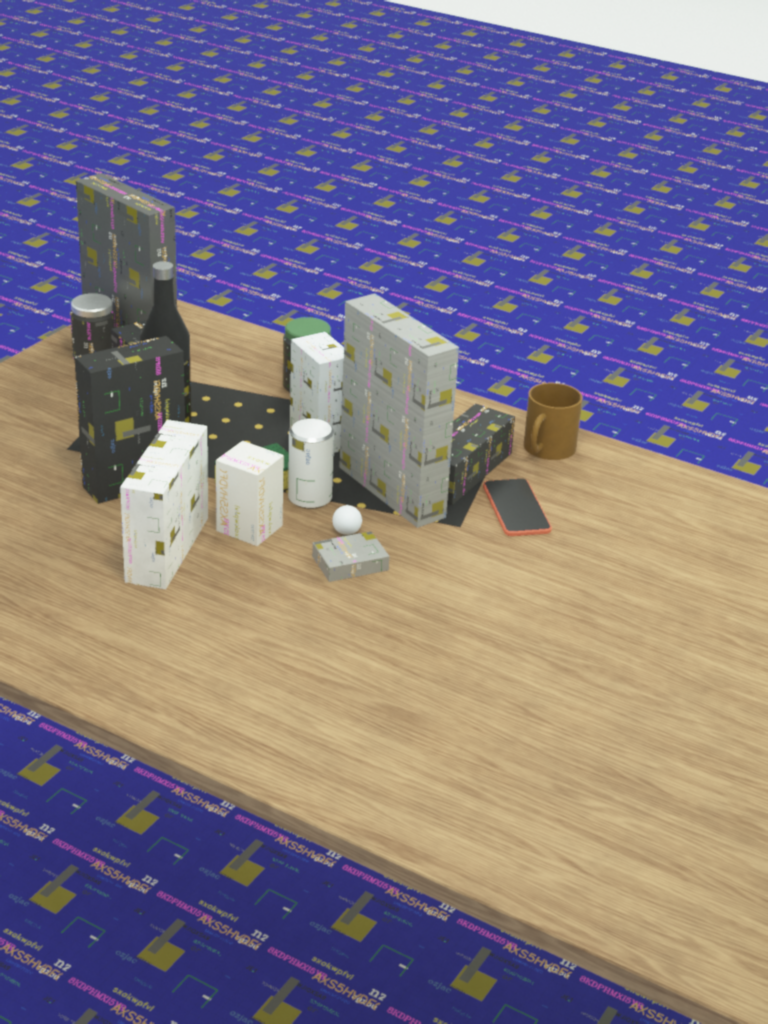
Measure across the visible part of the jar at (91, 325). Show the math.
Physical size ≈ 7.2 cm
Opposite edges: (71, 327), (114, 324)
Apparent size = √((114 − 71)² + (327 − 324)²) = 43 px
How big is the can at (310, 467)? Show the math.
Physical size ≈ 13.4 cm
Opposite edges: (310, 508), (311, 419)
Apparent size = √((311 − 310)² + (508 − 419)²) = 89 px
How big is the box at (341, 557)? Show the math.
Physical size ≈ 9.8 cm
Opposite edges: (316, 562), (384, 550)
Apparent size = √((384 − 316)² + (562 − 550)²) = 69 px
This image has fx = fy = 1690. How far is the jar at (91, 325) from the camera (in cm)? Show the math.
Depth = focal length × physical size ÷ apparent size = 1690 × 7.2 ÷ 43 = 283.0 cm
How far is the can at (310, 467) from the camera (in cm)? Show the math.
Depth = focal length × physical size ÷ apparent size = 1690 × 13.4 ÷ 89 = 254.4 cm
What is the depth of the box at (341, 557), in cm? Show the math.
Depth = focal length × physical size ÷ apparent size = 1690 × 9.8 ÷ 69 = 240.0 cm
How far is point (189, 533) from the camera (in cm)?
241.6
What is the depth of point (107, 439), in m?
2.473
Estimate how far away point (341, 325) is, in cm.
474.0
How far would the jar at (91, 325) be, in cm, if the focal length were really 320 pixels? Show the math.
Depth = focal length × physical size ÷ apparent size = 320 × 7.2 ÷ 43 = 53.6 cm
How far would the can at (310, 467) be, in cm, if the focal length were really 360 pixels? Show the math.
Depth = focal length × physical size ÷ apparent size = 360 × 13.4 ÷ 89 = 54.2 cm
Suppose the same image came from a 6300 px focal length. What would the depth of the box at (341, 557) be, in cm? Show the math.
Depth = focal length × physical size ÷ apparent size = 6300 × 9.8 ÷ 69 = 894.8 cm
